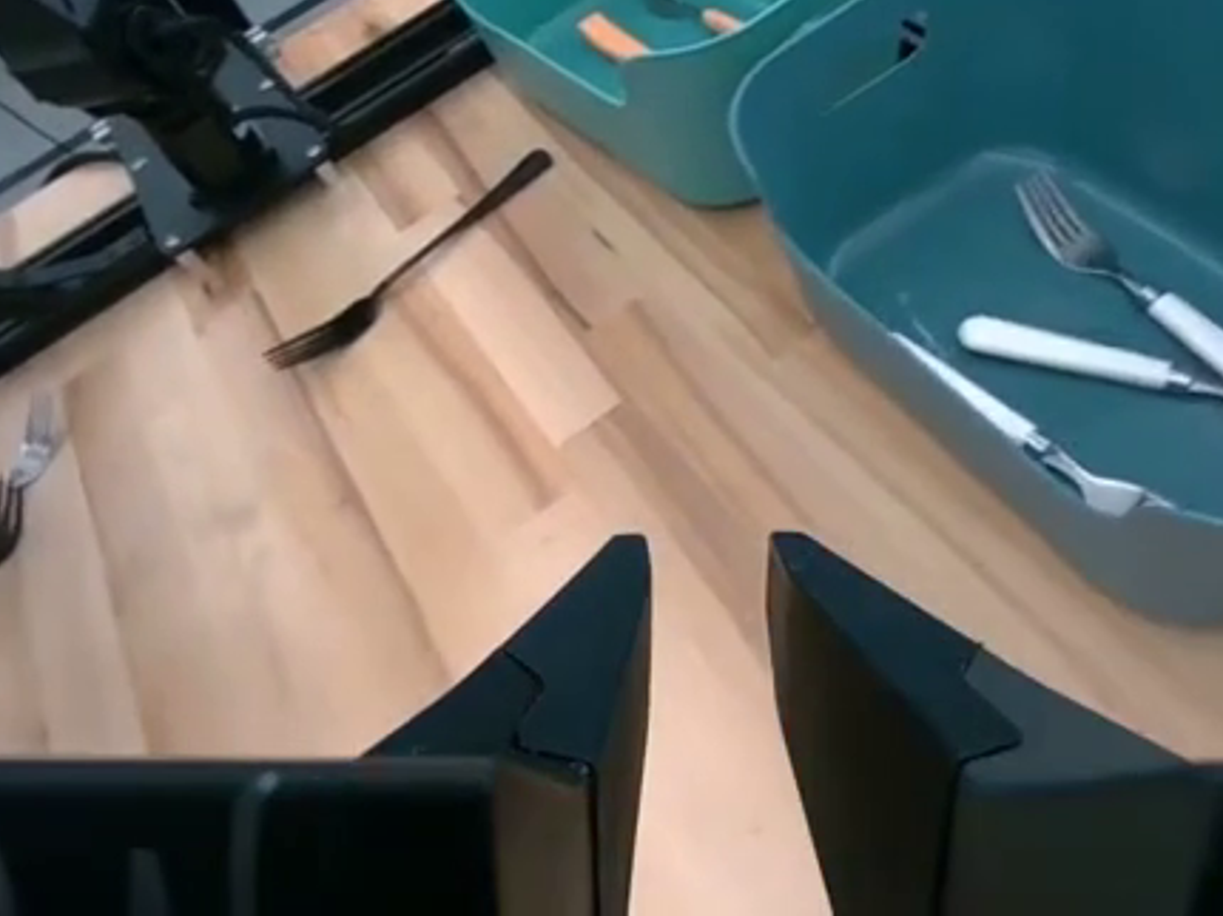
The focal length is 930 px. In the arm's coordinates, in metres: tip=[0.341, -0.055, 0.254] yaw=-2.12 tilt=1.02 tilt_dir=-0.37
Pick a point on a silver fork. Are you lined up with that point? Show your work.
Silver fork: at (1076, 246)
Spot straight below the gripper: (876, 903)
Error right in the image ~ 0.132 m
Error up in the image ~ 0.269 m
Image right, in the arm's axes = (cos(yaw), sin(yaw)) = (cos(-2.12), sin(-2.12)) = (-0.522, -0.853)
Image up, in the arm's axes = (-sin(yaw), cos(yaw)) = (0.853, -0.522)
Move = error right * image right + error up * image up = 0.132 * (-0.522, -0.853) + 0.269 * (0.853, -0.522) = (0.161, -0.253) m
Goal = tip + move = (0.341, -0.055) + (0.161, -0.253) = (0.502, -0.308) m
Distance to move = sqrt(0.161**2 + (-0.253)**2) = 0.300 m
Lined up (within 0.02 m)? 0.300 >= 0.02, so no
